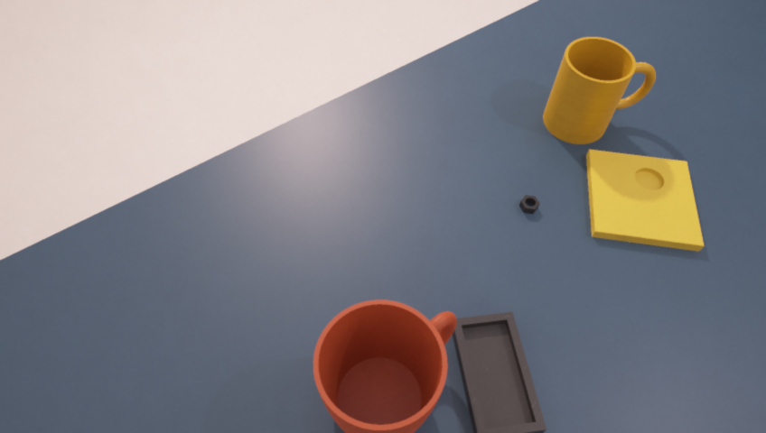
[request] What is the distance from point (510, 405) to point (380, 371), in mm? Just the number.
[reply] 105
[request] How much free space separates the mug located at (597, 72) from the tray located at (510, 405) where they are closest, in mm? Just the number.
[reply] 224
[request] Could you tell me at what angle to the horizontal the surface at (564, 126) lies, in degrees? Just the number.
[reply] 90
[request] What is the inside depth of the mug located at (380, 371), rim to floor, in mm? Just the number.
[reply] 84
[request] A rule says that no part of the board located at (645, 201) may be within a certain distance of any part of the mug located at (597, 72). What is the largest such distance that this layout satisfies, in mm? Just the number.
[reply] 15
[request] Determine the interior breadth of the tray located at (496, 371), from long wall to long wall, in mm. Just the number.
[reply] 39
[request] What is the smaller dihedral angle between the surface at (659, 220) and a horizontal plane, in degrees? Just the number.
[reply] 0
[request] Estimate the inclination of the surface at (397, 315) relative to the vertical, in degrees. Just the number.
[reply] 2
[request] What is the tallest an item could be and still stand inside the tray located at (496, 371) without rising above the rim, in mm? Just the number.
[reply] 8
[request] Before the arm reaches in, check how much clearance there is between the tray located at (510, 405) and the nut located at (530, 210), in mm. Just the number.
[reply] 115
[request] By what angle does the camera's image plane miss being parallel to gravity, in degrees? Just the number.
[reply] 55
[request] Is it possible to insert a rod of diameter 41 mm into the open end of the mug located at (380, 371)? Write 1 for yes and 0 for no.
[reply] 1
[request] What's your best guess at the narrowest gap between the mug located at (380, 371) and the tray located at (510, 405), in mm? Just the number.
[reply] 16
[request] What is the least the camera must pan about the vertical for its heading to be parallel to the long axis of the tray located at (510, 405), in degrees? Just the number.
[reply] 9
